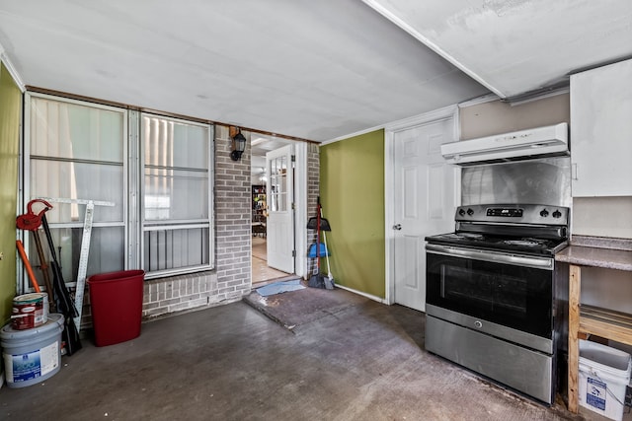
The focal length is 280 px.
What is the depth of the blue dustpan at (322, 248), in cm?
434.8
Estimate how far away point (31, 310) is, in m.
2.04
